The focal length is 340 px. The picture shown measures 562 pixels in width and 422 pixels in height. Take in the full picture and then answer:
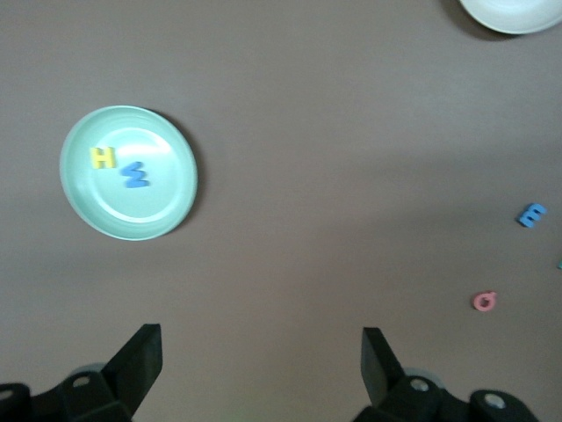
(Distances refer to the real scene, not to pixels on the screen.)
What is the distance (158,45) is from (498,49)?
48.9 cm

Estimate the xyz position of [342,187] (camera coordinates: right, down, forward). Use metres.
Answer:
(0.090, -0.042, 0.528)

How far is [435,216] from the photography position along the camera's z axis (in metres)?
0.537

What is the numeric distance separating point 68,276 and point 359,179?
50.0 centimetres

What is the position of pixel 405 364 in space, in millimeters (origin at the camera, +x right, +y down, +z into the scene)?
(213, 262, 593)

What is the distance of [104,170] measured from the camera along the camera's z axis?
20.44 inches

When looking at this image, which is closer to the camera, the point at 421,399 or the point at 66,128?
the point at 421,399

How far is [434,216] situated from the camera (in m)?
0.537

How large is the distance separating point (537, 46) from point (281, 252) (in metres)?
0.480

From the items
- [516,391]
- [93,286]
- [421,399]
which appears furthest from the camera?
[516,391]

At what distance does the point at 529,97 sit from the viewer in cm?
49.9

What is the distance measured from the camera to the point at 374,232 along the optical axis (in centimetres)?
54.3

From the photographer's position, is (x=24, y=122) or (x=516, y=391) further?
(x=516, y=391)

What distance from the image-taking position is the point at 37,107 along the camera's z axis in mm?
505

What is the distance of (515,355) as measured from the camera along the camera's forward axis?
0.589 m

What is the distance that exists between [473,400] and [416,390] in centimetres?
1.6

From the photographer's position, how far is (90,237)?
1.795 ft
